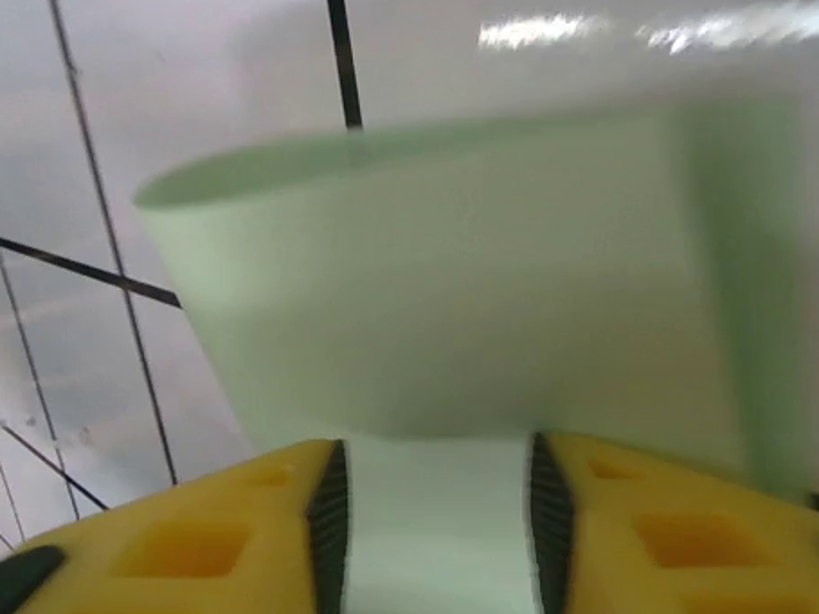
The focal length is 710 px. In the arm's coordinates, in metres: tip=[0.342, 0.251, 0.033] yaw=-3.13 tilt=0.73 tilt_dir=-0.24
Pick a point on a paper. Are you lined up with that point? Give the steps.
Paper: at (461, 276)
Where the gripper would land, going straight down: (508, 421)
Error right in the picture ≈ -0.007 m
Error up in the picture ≈ 0.022 m
Picture right, in the arm's axes = (cos(yaw), sin(yaw)) = (cos(-3.13), sin(-3.13)) = (-1.000, -0.012)
Picture up, in the arm's axes = (-sin(yaw), cos(yaw)) = (0.012, -1.000)
Move = error right × picture right + error up × picture up = -0.007 × (-1.000, -0.012) + 0.022 × (0.012, -1.000) = (0.007, -0.022) m
New position = tip + move = (0.342, 0.251) + (0.007, -0.022) = (0.349, 0.229) m
Distance to move = √(0.007² + (-0.022)²) = 0.023 m
Lined up (within 0.02 m)? 0.023 ≥ 0.02, so no
